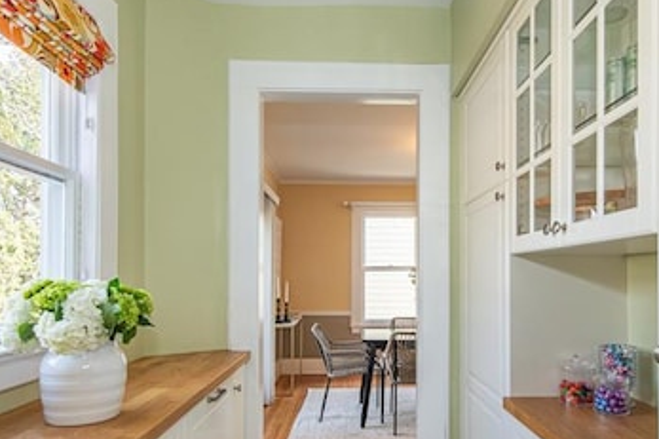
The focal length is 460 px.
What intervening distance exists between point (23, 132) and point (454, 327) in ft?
6.12

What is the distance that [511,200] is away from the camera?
156 cm

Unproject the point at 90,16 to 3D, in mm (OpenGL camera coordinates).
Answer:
(-837, 704, -1815)

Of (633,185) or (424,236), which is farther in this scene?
(424,236)

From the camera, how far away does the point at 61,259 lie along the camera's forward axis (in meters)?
1.74

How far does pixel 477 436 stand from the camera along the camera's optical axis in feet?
5.90

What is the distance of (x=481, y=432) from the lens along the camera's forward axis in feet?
5.73

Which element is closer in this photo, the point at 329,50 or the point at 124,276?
the point at 124,276

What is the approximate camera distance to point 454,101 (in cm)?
232

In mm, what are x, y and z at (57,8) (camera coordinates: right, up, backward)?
(-817, 627, -1567)

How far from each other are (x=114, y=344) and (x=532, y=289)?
128cm

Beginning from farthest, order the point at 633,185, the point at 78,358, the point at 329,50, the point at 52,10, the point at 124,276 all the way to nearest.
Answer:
the point at 329,50 → the point at 124,276 → the point at 52,10 → the point at 78,358 → the point at 633,185

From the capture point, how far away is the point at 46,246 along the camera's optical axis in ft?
5.60

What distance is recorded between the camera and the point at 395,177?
19.8ft

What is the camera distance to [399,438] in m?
3.47

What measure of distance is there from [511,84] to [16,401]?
1.83 metres

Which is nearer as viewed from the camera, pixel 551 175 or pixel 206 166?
pixel 551 175

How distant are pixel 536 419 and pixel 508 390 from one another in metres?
0.23

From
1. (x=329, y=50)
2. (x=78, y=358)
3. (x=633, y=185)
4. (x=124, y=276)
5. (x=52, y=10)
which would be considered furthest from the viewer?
(x=329, y=50)

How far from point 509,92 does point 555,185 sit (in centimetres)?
52

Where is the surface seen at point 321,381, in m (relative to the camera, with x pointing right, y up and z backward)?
(-0.07, -2.07, -5.66)

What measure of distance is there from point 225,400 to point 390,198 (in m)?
4.71

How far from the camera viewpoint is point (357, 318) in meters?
6.07
